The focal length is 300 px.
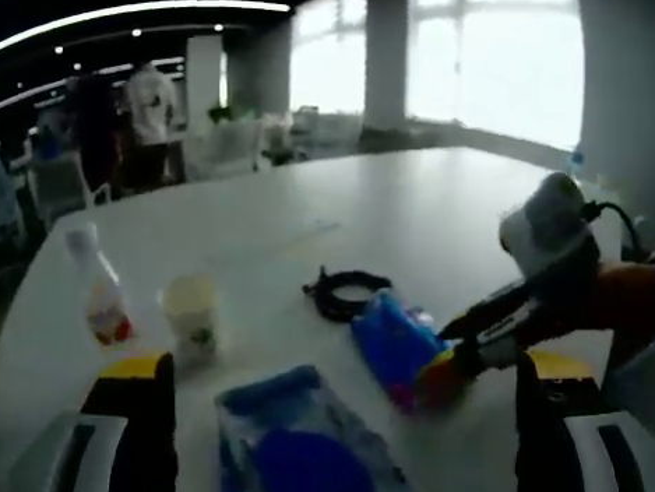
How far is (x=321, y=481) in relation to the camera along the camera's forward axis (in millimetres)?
170

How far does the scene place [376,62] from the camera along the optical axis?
103.81 inches

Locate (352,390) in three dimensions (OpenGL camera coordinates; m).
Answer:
(0.023, -0.141, -0.265)

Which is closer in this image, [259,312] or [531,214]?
[531,214]

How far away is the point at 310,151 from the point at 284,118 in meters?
0.869

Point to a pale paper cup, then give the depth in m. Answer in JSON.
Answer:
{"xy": [192, 316], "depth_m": 0.253}

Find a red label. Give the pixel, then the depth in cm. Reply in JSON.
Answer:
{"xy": [101, 288], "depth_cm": 20.2}

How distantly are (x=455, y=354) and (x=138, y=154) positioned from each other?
2.683m

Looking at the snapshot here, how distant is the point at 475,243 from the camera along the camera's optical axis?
54.2cm

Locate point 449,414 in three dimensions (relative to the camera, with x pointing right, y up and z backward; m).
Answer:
(0.111, -0.160, -0.229)

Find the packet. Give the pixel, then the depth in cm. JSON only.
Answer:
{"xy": [394, 340], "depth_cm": 29.3}

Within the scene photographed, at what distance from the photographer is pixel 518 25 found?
1.418 meters

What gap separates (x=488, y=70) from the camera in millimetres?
1794

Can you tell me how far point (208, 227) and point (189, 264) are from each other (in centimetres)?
16.2

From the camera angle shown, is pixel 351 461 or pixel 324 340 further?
pixel 324 340

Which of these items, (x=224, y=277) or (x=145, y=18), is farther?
(x=145, y=18)

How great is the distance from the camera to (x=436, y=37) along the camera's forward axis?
2.032 metres

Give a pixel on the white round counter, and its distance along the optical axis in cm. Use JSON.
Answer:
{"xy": [443, 204], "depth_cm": 75.5}

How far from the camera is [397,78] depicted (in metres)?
2.514

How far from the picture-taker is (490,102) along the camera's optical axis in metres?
1.877

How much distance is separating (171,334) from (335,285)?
0.237 metres
